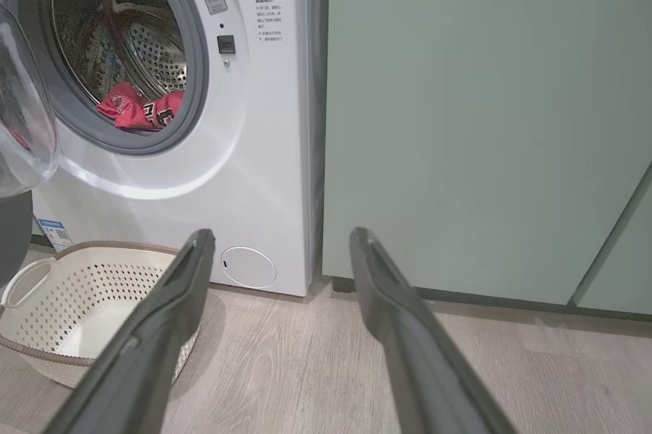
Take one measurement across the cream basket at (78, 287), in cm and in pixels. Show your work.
True size ~ 25.8 cm
Endpoints: (23, 358), (114, 242)
Apparent size = sqrt((114 - 23)**2 + (358 - 242)**2) = 147 px
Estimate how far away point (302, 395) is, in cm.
56.8
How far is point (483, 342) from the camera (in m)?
0.632
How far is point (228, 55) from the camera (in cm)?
47.2
